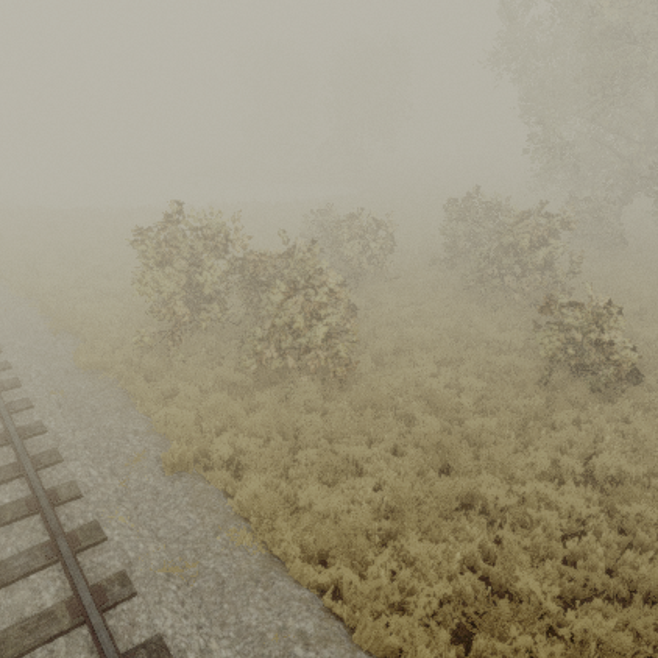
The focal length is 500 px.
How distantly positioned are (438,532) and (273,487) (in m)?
2.58

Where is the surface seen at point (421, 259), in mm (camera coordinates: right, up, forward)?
(3823, 2781, 21178)

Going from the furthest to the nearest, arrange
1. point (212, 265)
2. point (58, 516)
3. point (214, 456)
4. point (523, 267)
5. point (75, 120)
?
point (75, 120), point (523, 267), point (212, 265), point (214, 456), point (58, 516)

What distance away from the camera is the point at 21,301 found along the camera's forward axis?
15159 millimetres

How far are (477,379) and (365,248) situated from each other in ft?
24.1

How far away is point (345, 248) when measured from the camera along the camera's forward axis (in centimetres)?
1626

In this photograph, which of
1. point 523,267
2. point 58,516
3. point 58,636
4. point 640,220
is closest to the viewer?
point 58,636

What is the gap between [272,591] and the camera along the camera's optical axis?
554 centimetres

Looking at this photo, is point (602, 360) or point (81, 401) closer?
point (81, 401)

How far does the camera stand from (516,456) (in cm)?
828

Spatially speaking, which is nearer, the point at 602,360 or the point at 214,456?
the point at 214,456

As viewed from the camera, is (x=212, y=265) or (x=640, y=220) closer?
(x=212, y=265)

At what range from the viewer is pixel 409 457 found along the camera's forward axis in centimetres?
815

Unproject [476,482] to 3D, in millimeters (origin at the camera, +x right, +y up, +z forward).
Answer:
(2364, -2490, 7877)

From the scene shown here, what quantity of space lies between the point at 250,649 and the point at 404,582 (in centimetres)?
208

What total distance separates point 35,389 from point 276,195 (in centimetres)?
3392

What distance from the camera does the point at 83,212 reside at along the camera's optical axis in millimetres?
29896

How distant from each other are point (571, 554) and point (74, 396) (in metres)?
9.06
